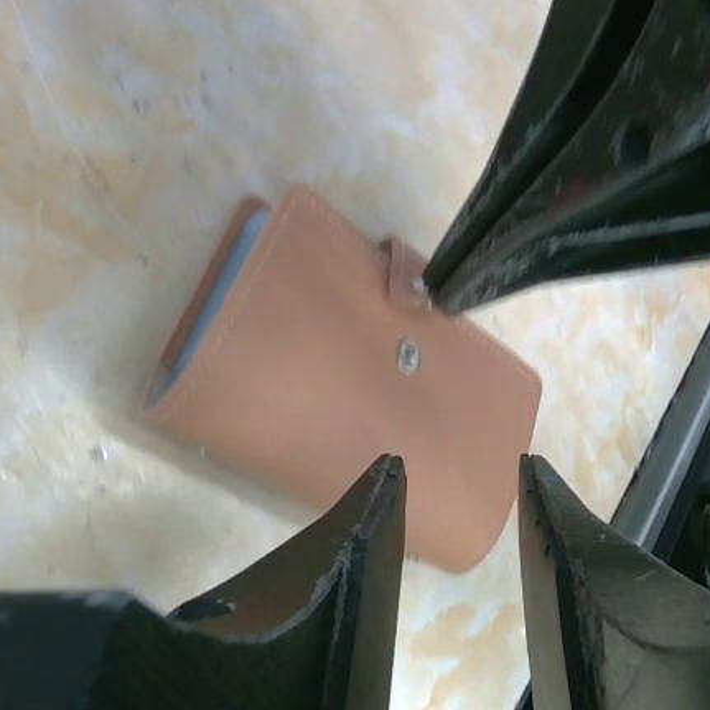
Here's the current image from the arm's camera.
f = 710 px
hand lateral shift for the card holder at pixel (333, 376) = 3cm to the left
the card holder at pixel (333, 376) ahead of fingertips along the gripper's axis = 4cm
